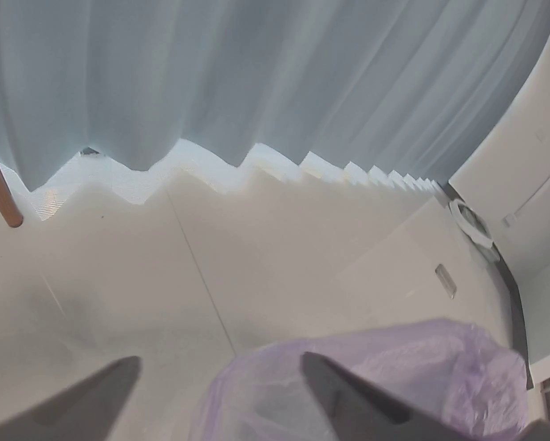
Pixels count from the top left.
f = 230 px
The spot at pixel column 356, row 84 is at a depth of 52.9 cm.
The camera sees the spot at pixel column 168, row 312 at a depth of 27.4 cm.
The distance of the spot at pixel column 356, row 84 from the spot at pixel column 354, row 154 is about 27.8 cm.
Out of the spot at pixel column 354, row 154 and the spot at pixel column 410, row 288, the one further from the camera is the spot at pixel column 354, row 154.
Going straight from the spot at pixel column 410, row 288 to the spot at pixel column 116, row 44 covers 81.8 cm.
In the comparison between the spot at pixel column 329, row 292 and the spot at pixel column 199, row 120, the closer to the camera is the spot at pixel column 199, row 120.
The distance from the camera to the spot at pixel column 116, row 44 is 23.2 cm.
